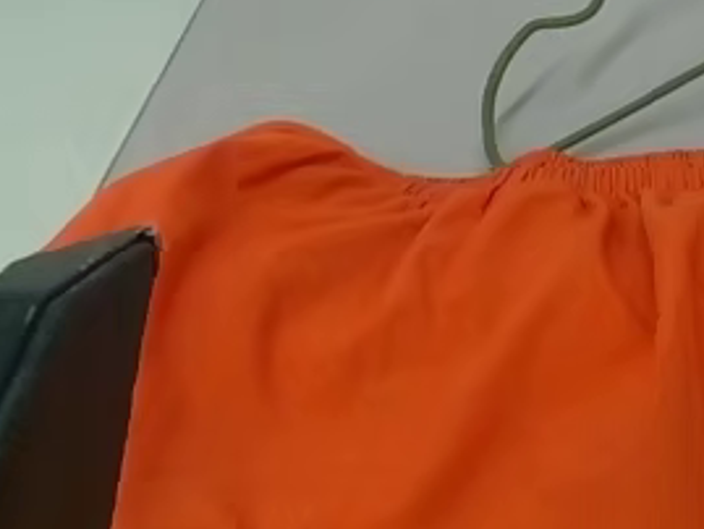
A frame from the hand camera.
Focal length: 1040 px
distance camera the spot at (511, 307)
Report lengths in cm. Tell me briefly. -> Approximately 31.7 cm.
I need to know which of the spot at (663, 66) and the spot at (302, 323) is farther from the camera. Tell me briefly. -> The spot at (663, 66) is deeper.
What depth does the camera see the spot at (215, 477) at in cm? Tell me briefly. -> Close to 31.7 cm.
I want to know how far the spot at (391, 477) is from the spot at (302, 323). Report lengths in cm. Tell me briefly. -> Just about 7.3 cm.
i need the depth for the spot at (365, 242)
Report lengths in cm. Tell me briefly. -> Approximately 36.9 cm.
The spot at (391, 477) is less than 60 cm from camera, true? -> Yes
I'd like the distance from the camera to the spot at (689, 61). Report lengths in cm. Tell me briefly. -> The spot at (689, 61) sits about 41.3 cm away.
